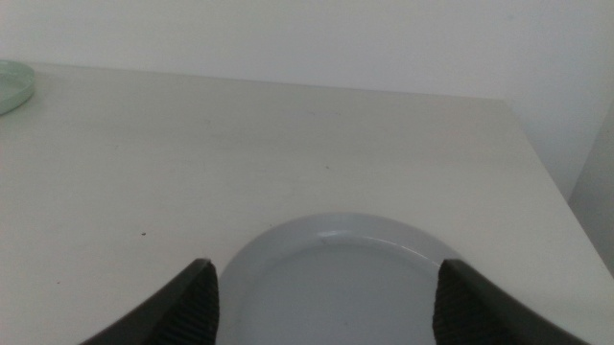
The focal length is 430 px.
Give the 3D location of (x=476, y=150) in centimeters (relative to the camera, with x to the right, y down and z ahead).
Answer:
(19.7, -2.7, 48.7)

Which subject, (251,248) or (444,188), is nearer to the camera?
(251,248)

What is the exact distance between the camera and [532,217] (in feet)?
1.270

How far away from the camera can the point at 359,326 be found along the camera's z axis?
0.276 meters

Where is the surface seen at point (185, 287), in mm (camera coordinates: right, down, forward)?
(-25, 25, 96)

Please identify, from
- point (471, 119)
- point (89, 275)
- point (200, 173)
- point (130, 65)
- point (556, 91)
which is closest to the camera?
point (89, 275)

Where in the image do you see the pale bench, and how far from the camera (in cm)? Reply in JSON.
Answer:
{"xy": [287, 152], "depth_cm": 46.8}

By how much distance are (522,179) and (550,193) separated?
28 mm

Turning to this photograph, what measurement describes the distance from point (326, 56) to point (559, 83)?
1.043 feet

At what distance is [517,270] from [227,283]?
216 millimetres

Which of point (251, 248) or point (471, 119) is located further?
point (471, 119)

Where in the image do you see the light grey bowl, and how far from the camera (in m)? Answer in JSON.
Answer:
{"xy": [335, 278], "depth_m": 0.309}

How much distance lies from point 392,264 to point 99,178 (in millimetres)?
280

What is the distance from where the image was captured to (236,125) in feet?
1.704

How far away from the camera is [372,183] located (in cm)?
42.4

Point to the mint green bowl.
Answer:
[14,85]

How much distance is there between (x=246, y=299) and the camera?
0.949 ft

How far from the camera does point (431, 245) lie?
1.077ft

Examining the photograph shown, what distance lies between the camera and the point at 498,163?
0.465m

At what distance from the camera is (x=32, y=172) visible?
16.28 inches

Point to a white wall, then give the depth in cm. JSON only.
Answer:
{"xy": [287, 38], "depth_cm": 60.4}
